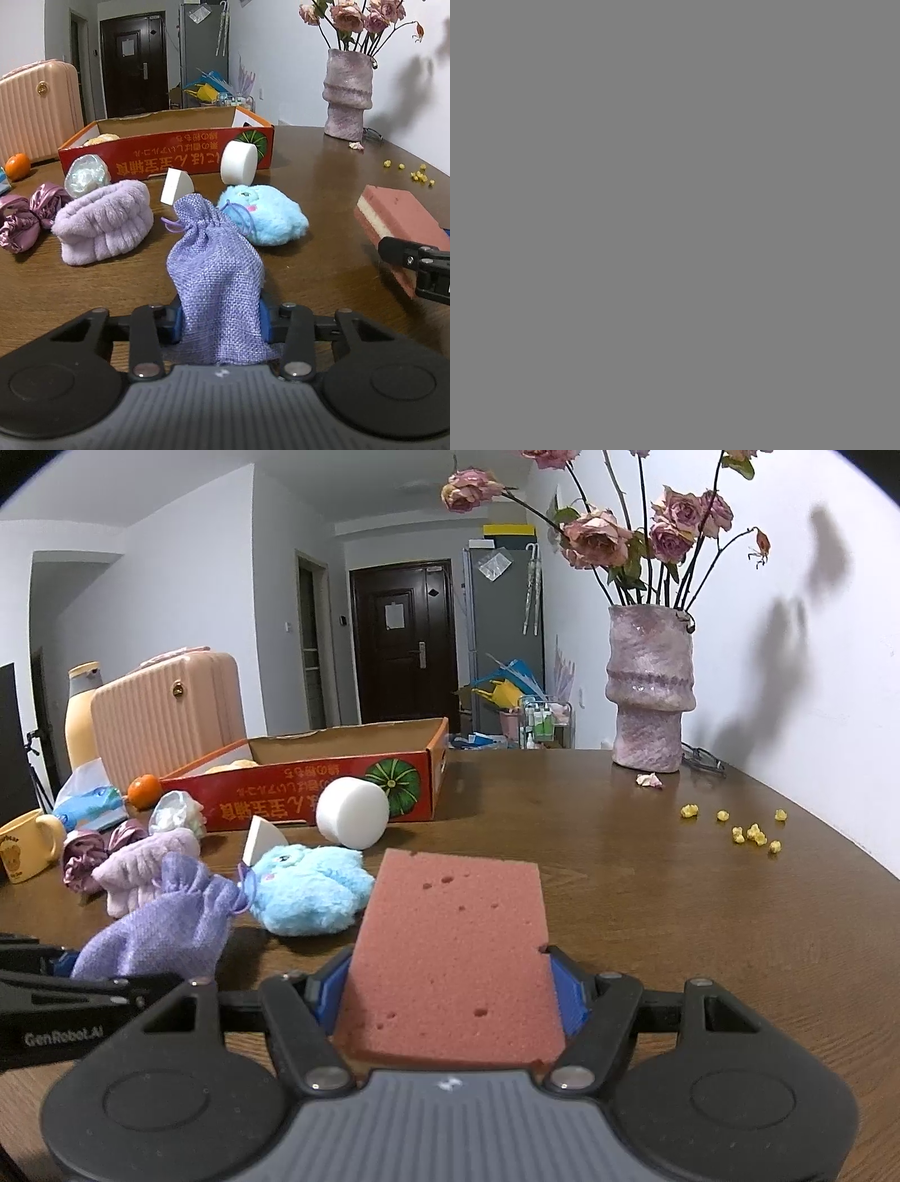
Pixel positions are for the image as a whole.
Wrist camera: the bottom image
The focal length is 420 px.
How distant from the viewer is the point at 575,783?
50.3cm

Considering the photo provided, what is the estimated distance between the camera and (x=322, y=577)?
343.9cm

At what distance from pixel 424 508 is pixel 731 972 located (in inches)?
197.14

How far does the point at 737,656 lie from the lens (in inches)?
21.15

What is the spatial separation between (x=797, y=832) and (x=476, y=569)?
300.6 cm

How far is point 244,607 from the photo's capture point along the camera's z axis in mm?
2289

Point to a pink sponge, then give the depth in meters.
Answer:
(456, 935), 0.138 meters

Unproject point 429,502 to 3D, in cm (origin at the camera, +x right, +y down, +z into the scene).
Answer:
(-23.4, -370.4, 321.2)

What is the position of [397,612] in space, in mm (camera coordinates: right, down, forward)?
(-615, -2819, 4227)

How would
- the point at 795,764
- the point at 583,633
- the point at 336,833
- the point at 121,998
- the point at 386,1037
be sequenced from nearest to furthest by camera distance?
the point at 386,1037, the point at 121,998, the point at 336,833, the point at 795,764, the point at 583,633

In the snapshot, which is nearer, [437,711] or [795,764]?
[795,764]

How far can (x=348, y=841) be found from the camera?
34.4 centimetres

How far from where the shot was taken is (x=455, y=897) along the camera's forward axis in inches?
6.03

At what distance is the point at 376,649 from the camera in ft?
14.561

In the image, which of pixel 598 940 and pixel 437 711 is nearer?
pixel 598 940

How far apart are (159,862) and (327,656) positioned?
4166 millimetres

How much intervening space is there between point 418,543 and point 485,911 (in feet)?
16.763

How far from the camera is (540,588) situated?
2543 millimetres
